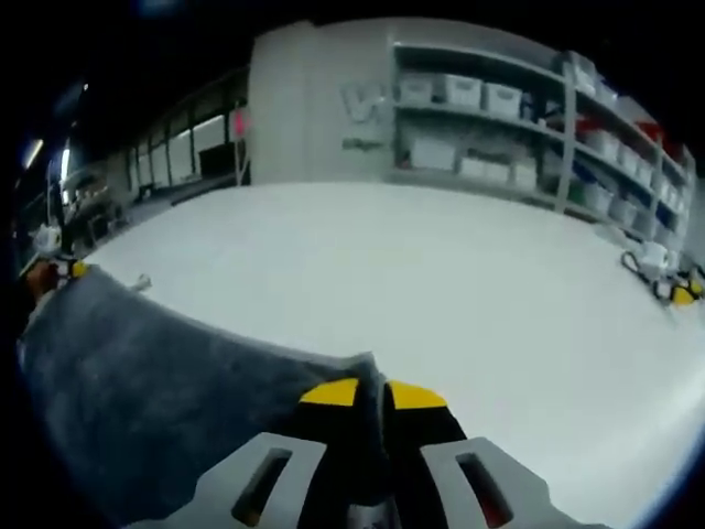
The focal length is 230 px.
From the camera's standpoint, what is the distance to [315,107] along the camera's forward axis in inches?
79.11

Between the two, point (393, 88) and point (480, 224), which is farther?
point (393, 88)

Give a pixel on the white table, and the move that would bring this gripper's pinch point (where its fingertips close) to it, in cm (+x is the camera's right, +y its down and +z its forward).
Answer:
[463, 287], offset (7.8, -4.5, 7.9)

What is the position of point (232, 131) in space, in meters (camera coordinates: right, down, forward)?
(-2.134, -2.281, 2.733)

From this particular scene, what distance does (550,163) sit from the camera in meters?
1.707

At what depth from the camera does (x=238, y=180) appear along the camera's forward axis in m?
2.245

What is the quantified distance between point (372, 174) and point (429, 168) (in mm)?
676

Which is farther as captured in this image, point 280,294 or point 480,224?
point 480,224

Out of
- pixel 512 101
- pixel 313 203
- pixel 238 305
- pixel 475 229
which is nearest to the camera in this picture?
pixel 238 305

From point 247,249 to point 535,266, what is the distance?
0.377 metres

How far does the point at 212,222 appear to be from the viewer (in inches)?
16.09

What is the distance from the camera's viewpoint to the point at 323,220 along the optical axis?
373 mm

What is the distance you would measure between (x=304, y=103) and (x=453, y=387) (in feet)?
8.965

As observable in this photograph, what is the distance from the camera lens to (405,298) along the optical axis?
0.633ft

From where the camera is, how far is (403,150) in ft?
6.670

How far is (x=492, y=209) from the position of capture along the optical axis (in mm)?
494

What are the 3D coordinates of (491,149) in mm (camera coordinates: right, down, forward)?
(1259, -1283, 1885)

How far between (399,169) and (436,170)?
0.350 metres

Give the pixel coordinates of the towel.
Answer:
(154, 386)
